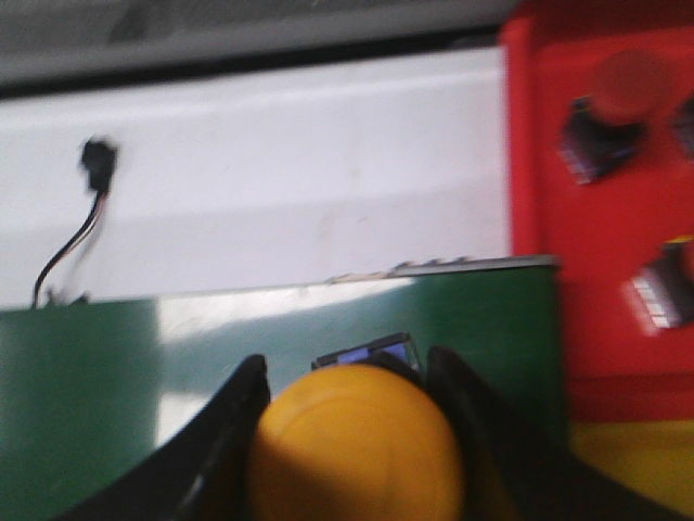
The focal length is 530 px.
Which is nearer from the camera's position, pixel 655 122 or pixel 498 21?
pixel 655 122

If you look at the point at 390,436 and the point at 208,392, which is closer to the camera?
the point at 390,436

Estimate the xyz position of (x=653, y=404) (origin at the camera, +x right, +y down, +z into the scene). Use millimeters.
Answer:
(147, 74, 256)

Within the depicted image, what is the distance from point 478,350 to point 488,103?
0.183 m

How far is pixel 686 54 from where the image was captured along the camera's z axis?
331mm

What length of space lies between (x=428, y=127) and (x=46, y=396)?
0.902ft

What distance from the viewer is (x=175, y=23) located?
333 millimetres

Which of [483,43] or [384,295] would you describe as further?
[483,43]

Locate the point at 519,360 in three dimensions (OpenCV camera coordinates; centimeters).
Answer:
(7.9, 5.0, 23.9)

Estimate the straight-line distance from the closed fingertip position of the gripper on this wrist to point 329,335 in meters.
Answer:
0.143

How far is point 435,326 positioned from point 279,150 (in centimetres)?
18.6

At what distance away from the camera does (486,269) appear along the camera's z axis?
25.2 cm

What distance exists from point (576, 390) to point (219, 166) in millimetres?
267

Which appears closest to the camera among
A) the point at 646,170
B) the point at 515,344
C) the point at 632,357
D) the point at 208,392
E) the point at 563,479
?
the point at 563,479

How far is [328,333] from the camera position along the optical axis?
25.9 cm

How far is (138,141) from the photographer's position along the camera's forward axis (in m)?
0.400

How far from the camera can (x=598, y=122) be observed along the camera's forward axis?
27.8cm

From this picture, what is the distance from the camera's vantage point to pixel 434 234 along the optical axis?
0.336 metres

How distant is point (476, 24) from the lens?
1.164 ft

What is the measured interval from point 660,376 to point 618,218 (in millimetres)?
90

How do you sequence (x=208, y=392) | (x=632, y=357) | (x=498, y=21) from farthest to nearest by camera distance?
(x=498, y=21) > (x=632, y=357) > (x=208, y=392)

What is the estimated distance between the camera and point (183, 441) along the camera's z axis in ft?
0.261

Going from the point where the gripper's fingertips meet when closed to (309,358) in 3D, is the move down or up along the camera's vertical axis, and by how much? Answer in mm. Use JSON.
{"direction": "down", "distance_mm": 21}

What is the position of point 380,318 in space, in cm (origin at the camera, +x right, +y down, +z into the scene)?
(1.7, 3.4, 25.6)

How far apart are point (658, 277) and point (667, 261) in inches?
0.56

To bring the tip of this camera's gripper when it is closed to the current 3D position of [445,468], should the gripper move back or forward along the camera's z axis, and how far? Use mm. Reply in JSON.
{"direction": "back", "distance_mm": 33}

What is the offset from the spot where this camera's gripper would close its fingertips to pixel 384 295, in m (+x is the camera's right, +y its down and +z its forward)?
(0.017, -0.009, 0.142)
